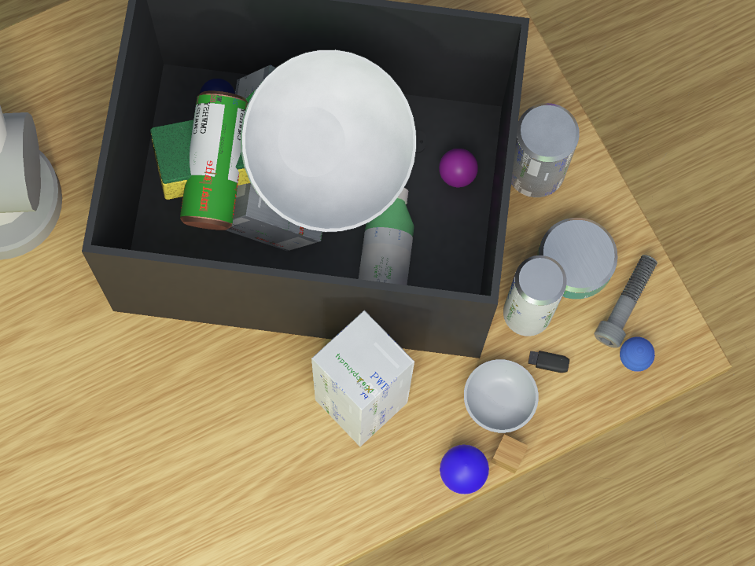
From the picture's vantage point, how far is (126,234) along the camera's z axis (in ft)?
5.744

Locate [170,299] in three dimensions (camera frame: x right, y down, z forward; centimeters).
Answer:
(-21.5, 1.8, 169.6)

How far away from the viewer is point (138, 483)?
1.723 meters

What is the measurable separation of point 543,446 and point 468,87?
0.402 metres

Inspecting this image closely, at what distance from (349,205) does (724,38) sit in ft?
4.328

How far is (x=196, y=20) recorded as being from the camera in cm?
172.7

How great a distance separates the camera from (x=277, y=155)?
166.1 centimetres

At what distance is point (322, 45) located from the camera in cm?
174.7

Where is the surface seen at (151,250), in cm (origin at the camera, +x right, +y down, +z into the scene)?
(-24.7, -3.6, 179.1)

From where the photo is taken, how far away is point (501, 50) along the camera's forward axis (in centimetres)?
170.3

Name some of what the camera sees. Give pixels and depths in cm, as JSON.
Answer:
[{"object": "can", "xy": [543, 149], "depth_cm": 170.5}]

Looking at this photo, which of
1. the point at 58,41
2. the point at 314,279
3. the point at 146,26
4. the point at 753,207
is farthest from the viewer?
the point at 753,207

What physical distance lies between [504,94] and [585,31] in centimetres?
101.2

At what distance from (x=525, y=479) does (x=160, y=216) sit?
97.3 centimetres

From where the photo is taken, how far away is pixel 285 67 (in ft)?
5.274

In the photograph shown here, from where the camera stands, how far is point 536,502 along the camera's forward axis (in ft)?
8.380

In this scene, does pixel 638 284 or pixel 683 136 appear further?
pixel 683 136
